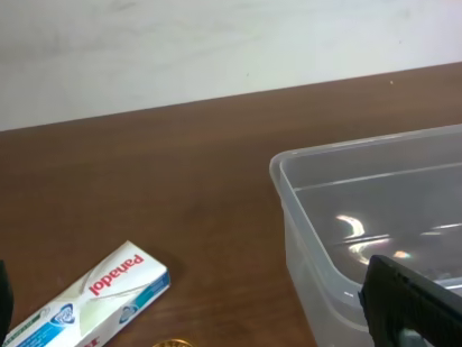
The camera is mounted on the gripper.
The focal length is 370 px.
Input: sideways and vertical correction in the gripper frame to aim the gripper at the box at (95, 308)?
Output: You'd move 6.7 cm left and 14.1 cm down.
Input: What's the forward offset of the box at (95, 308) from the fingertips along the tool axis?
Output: The box at (95, 308): 10.9 cm.
